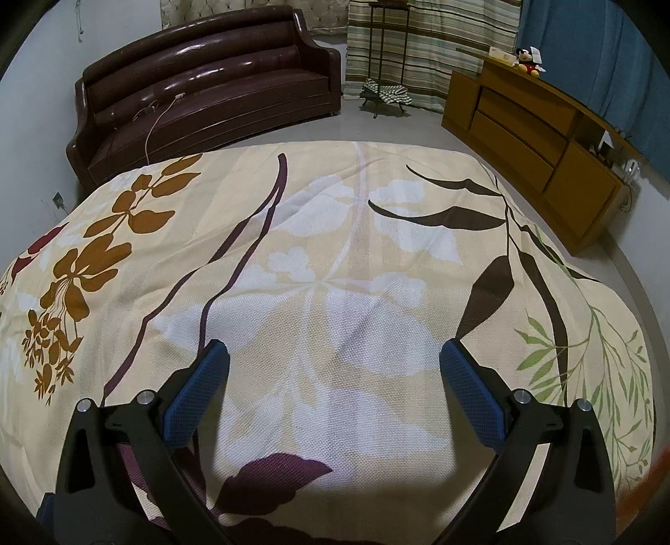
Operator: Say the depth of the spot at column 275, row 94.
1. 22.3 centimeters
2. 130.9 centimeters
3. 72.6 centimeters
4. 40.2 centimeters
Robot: 2
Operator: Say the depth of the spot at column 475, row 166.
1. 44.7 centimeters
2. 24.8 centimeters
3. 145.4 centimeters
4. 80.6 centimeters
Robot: 2
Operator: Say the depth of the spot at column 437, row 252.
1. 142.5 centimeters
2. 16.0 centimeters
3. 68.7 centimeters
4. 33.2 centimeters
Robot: 2
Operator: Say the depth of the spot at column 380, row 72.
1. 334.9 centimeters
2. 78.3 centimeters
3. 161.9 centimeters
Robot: 3
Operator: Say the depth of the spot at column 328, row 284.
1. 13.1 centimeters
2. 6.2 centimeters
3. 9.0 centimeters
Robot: 1
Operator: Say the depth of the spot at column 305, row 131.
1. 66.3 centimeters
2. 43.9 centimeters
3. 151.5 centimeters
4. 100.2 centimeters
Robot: 3
